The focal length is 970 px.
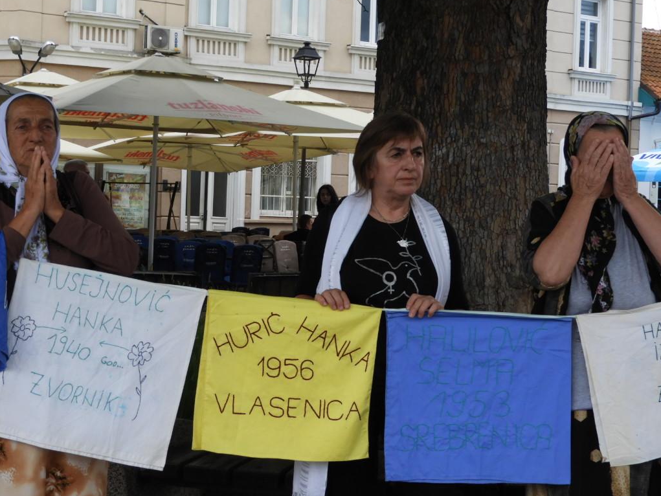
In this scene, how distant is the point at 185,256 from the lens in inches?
479

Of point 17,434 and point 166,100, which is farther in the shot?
point 166,100

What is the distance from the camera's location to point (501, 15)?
4.57 m

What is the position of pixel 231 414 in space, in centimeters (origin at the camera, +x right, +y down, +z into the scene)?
(-35, 59, 348)

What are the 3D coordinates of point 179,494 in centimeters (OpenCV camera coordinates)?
(-67, 110, 436)

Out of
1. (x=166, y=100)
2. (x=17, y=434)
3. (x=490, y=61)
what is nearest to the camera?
(x=17, y=434)

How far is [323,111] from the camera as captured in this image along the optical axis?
14196 millimetres

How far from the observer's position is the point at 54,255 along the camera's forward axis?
136 inches

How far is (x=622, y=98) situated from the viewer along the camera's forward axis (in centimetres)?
2651

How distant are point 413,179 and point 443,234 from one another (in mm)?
238

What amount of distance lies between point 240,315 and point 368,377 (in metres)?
0.51

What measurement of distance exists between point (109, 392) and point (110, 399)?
0.08 ft

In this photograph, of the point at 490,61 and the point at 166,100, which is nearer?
the point at 490,61

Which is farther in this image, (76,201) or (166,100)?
(166,100)

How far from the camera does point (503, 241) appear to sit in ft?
15.7

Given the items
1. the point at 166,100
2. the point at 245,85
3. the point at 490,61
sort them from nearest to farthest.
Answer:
the point at 490,61
the point at 166,100
the point at 245,85

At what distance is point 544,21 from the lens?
4.76 meters

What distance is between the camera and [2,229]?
327cm

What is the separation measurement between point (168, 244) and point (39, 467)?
9614 mm

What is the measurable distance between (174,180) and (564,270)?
18.4 m

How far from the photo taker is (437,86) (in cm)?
467

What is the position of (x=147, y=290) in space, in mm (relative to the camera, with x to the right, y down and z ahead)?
(-664, 153, 3511)

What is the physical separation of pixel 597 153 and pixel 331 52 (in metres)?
19.4
